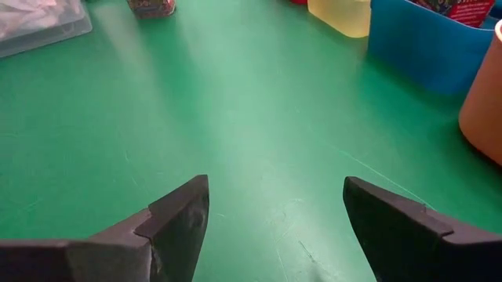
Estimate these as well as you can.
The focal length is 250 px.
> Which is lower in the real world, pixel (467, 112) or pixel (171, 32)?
Pixel (171, 32).
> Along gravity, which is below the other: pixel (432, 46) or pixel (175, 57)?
Pixel (175, 57).
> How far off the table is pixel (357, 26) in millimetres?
Roughly 17 millimeters.
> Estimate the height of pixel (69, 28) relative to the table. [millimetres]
Roughly 16 millimeters.
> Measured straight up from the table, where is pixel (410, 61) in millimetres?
Roughly 16 millimeters.
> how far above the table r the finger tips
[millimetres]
Roughly 71 millimeters.
